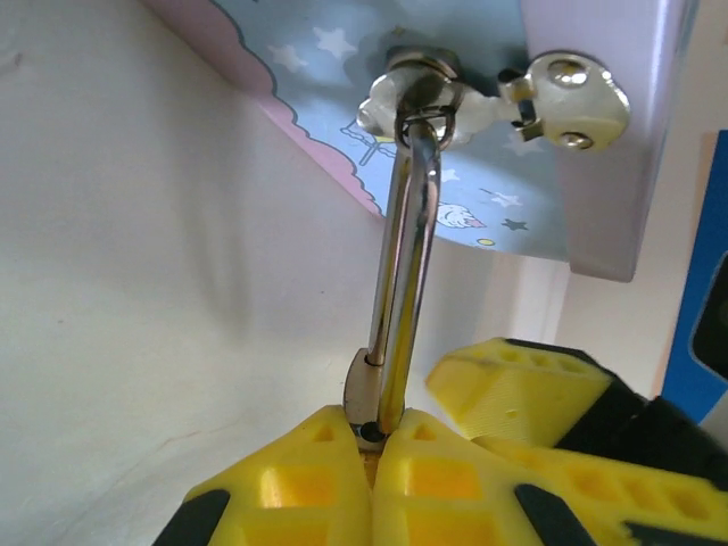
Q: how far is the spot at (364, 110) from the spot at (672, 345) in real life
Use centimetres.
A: approximately 63.0 cm
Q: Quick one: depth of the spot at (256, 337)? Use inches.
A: approximately 4.3 in
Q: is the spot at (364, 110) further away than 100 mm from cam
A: no
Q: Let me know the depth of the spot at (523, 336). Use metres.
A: approximately 0.387 m
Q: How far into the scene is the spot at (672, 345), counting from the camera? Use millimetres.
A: approximately 555 mm
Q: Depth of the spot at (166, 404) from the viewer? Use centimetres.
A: approximately 9.1 cm
